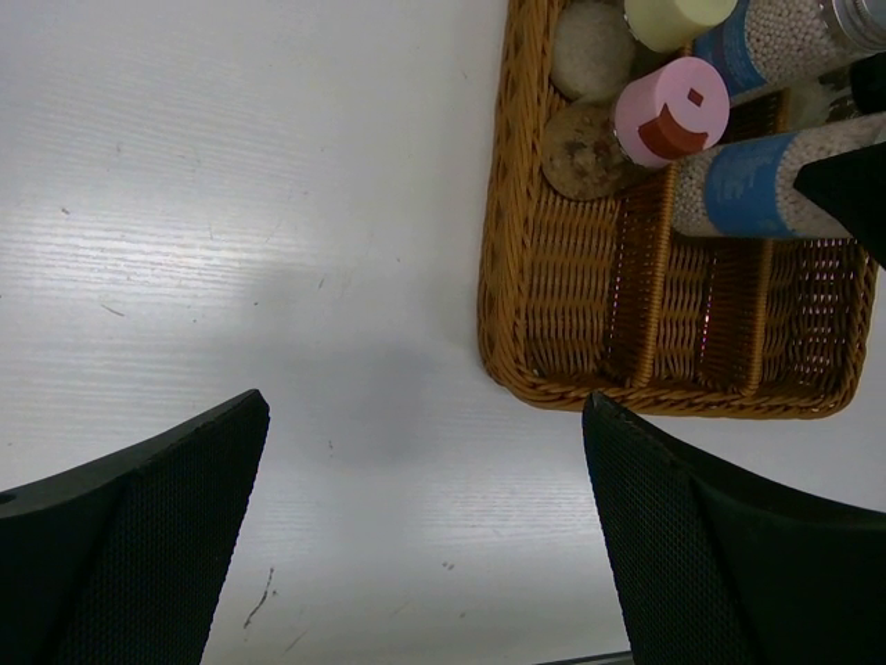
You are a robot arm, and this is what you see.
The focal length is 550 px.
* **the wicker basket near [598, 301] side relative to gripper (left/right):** right
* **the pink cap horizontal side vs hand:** right
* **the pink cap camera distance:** 10.5 in
